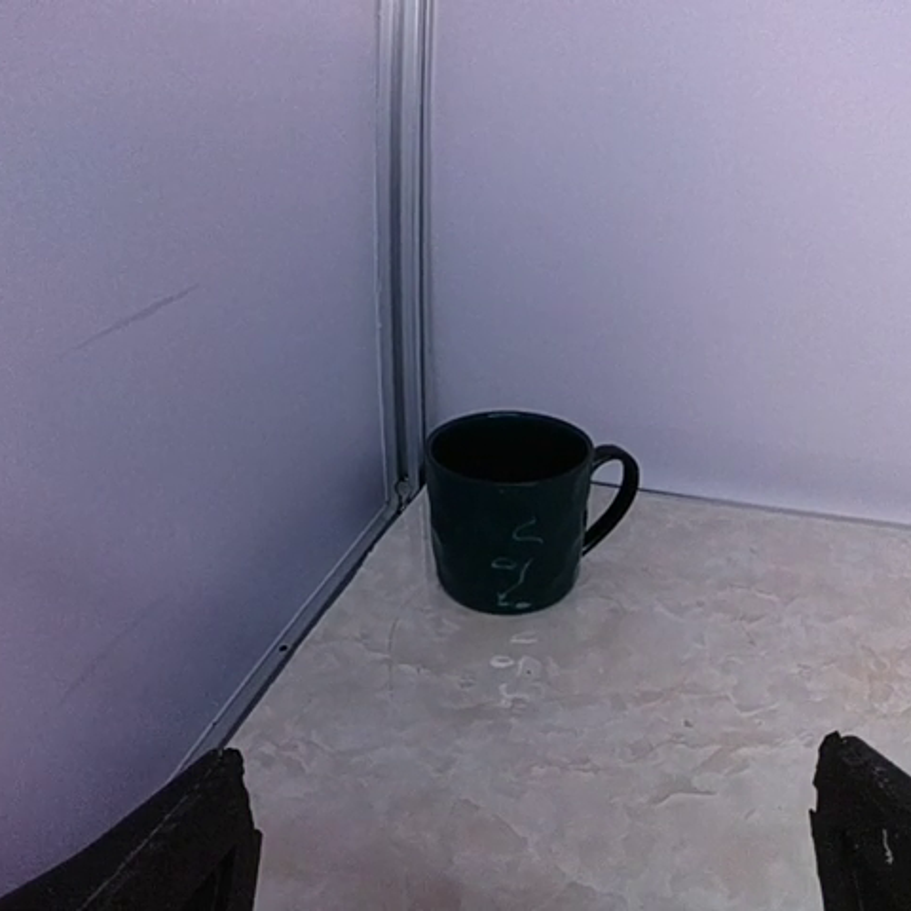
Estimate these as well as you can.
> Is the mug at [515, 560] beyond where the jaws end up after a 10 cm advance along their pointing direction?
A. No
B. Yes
B.
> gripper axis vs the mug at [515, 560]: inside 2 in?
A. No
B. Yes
A.
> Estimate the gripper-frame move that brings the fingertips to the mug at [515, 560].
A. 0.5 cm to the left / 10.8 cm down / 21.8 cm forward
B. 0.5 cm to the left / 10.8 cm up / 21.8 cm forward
A.
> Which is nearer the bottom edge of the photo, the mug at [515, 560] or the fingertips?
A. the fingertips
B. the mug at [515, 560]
A.
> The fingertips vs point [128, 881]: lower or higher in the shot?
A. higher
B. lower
A.
